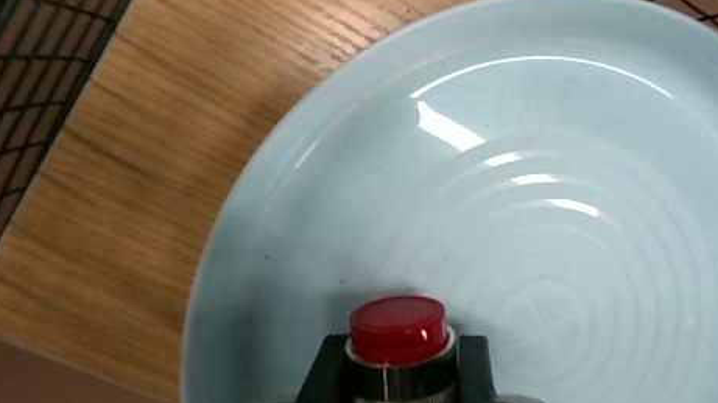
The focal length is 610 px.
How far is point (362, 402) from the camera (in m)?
0.138
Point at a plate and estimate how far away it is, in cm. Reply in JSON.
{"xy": [595, 231], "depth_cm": 17.3}
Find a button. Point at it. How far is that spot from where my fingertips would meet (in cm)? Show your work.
Where the fingertips would meet: pixel (406, 371), depth ≈ 16.4 cm
Button: pixel (397, 353), depth ≈ 13.9 cm
Forward = object depth - fingertip depth = 13.9 - 16.4 = -2.5 cm
Right of the fingertips ≈ 0.0 cm
Down from the fingertips ≈ -1.4 cm
Straight-line distance = √(forward² + right² + down²) = √((-2.5)² + 0.0² + (-1.4)²) = 2.9 cm
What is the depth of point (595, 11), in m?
0.156
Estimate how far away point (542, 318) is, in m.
0.172
